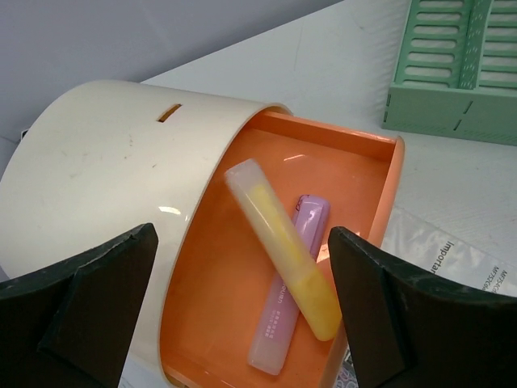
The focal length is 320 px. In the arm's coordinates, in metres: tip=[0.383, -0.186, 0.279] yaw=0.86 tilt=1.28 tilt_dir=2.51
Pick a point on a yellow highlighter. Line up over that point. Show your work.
Yellow highlighter: pixel (283, 250)
Where the gripper would land: (265, 255)
Gap right in the picture ≈ 0.012 m
Gap up in the picture ≈ 0.001 m
Picture right, in the arm's axes = (cos(yaw), sin(yaw)) = (cos(0.86), sin(0.86)) = (0.652, 0.758)
Picture up, in the arm's axes = (-sin(yaw), cos(yaw)) = (-0.758, 0.652)
Move = gap right × picture right + gap up × picture up = 0.012 × (0.652, 0.758) + 0.001 × (-0.758, 0.652) = (0.007, 0.010) m
New position = tip + move = (0.383, -0.186) + (0.007, 0.010) = (0.390, -0.176) m
Length of the move = √(0.007² + 0.010²) = 0.012 m
Lined up already (within 0.02 m)? 0.012 < 0.02, so yes
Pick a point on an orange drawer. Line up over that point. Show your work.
Orange drawer: pixel (210, 276)
Where the gripper would land: (265, 255)
Gap right in the picture ≈ -0.045 m
Gap up in the picture ≈ -0.008 m
Picture right, in the arm's axes = (cos(yaw), sin(yaw)) = (cos(0.86), sin(0.86)) = (0.652, 0.758)
Picture up, in the arm's axes = (-sin(yaw), cos(yaw)) = (-0.758, 0.652)
Move = gap right × picture right + gap up × picture up = -0.045 × (0.652, 0.758) + (-0.008) × (-0.758, 0.652) = (-0.023, -0.039) m
New position = tip + move = (0.383, -0.186) + (-0.023, -0.039) = (0.360, -0.225) m
Length of the move = √((-0.023)² + (-0.039)²) = 0.045 m
Lined up already (within 0.02 m)? 0.045 ≥ 0.02, so no
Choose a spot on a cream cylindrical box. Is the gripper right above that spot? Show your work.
Cream cylindrical box: pixel (106, 162)
Where the gripper would land: (265, 255)
Gap right in the picture ≈ -0.094 m
Gap up in the picture ≈ 0.055 m
Picture right, in the arm's axes = (cos(yaw), sin(yaw)) = (cos(0.86), sin(0.86)) = (0.652, 0.758)
Picture up, in the arm's axes = (-sin(yaw), cos(yaw)) = (-0.758, 0.652)
Move = gap right × picture right + gap up × picture up = -0.094 × (0.652, 0.758) + 0.055 × (-0.758, 0.652) = (-0.103, -0.035) m
New position = tip + move = (0.383, -0.186) + (-0.103, -0.035) = (0.280, -0.221) m
Length of the move = √((-0.103)² + (-0.035)²) = 0.109 m
Lined up (within 0.02 m)? 0.109 ≥ 0.02, so no
